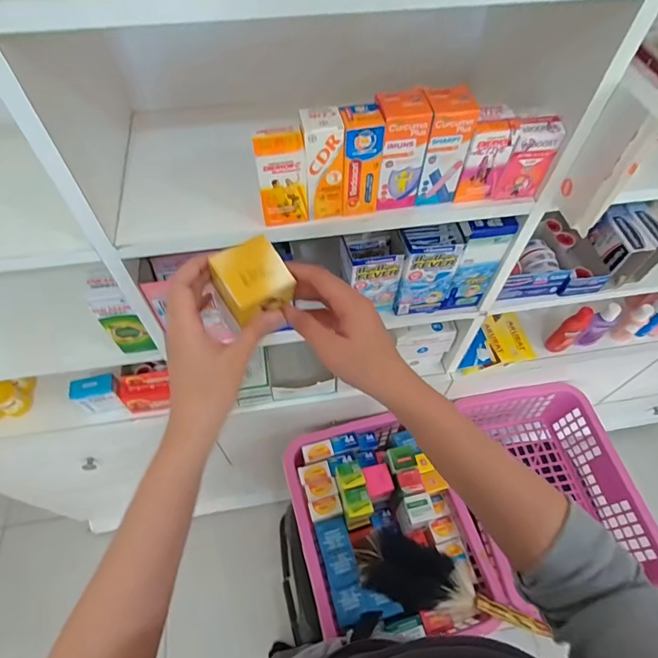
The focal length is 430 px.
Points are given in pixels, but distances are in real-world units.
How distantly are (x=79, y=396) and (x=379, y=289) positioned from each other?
552 millimetres

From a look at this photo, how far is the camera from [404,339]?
2.527 ft

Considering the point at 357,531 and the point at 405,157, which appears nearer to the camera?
the point at 405,157

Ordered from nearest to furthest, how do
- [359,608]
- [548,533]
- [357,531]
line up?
[548,533]
[359,608]
[357,531]

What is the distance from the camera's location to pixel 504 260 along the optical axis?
593 mm

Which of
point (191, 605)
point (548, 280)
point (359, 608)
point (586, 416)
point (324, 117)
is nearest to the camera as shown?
point (324, 117)

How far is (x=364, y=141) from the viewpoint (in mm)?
409

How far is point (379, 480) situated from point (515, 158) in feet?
1.814

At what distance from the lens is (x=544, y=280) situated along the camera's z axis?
66.5cm

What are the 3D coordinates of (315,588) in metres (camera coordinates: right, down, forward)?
(-0.024, 0.453, 0.750)

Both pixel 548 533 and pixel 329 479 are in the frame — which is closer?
pixel 548 533

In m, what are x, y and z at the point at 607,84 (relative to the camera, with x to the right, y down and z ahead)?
(0.250, -0.219, 0.385)

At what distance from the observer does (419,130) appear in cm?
41.3

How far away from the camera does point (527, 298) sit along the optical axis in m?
0.696

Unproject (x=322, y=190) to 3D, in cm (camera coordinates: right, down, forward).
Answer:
(-0.7, -14.5, 45.0)

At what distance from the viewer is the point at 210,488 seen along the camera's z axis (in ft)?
4.186

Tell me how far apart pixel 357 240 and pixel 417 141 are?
19.9 cm

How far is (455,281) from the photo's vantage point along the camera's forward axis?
2.029ft

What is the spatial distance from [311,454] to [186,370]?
0.590m

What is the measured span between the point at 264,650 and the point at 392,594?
0.657m

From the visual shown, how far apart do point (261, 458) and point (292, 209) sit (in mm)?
993

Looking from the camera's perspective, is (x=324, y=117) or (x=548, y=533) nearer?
(x=548, y=533)

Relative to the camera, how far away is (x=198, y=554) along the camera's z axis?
123.9 cm
